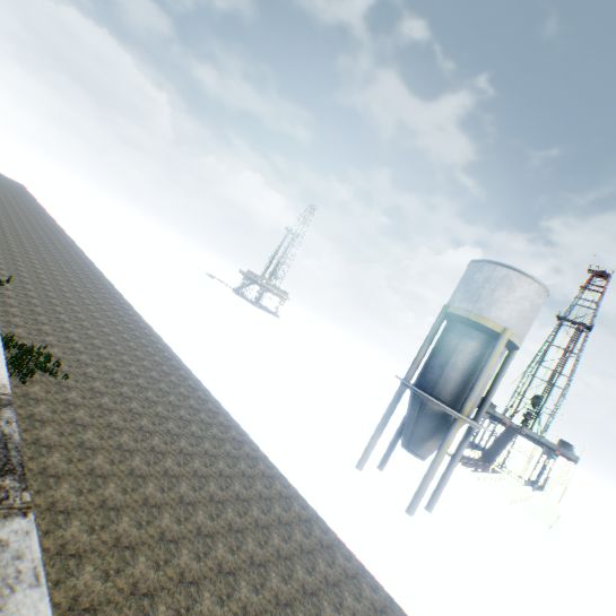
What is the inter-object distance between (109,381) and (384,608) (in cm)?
1095

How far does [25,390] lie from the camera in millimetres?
9931

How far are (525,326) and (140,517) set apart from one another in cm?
1774

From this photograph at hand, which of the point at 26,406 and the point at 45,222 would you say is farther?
the point at 45,222

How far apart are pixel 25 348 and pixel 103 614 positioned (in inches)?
365

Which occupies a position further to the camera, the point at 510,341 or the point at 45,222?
the point at 45,222

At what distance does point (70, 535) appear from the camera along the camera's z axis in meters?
6.80

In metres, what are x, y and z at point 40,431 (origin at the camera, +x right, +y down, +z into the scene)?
(-6.39, 2.92, 8.81)

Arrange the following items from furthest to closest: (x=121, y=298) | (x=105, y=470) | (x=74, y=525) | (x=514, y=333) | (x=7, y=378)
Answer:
(x=121, y=298) > (x=514, y=333) > (x=105, y=470) > (x=74, y=525) > (x=7, y=378)

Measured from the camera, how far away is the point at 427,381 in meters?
18.8

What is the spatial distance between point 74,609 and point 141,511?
2.57m

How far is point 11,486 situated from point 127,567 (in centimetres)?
601

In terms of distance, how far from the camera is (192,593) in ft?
23.3

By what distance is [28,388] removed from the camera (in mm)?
10110

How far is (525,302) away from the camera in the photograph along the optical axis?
57.9ft

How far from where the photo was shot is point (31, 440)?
27.5 ft

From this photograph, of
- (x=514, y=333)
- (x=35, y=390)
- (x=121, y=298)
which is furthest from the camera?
(x=121, y=298)

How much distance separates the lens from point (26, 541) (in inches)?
79.1

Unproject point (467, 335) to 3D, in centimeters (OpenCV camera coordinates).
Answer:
(805, 132, 1833)

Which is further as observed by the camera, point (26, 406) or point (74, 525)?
point (26, 406)

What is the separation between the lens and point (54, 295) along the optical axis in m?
18.4

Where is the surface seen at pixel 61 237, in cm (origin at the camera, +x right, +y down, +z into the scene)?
(-2419, -696, 3518)

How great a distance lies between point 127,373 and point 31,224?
2815cm
